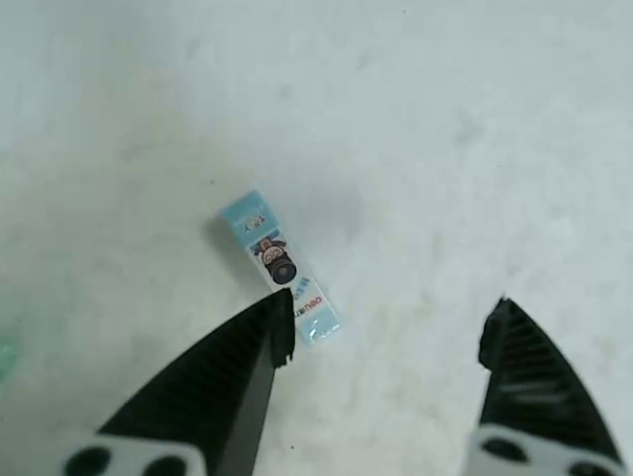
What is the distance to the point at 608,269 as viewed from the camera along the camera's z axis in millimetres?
187

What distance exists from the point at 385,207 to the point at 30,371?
6.01 inches

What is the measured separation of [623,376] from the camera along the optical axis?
18.2 centimetres

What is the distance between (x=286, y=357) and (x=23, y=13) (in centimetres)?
19.0

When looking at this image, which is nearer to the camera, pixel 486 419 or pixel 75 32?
pixel 486 419

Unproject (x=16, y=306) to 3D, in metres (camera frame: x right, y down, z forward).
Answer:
(-0.118, 0.027, 0.189)

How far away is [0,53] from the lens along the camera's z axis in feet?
0.667

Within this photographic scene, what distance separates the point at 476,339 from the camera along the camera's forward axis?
185 mm

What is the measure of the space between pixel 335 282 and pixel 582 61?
0.140 meters

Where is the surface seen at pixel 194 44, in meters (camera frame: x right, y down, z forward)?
(-0.051, -0.082, 0.202)

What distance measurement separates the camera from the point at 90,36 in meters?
0.203

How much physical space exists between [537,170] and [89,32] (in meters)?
0.197

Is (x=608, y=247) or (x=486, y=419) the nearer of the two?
(x=486, y=419)

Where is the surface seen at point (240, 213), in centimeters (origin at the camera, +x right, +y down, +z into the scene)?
(-2.8, -0.9, 17.6)

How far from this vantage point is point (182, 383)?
98 millimetres

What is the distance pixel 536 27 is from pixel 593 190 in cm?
7.3

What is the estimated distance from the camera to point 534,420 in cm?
8.4

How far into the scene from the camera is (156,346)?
186 mm

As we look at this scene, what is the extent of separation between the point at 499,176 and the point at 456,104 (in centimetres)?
3.5

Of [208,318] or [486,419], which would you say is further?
[208,318]

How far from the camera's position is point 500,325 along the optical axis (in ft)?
0.382
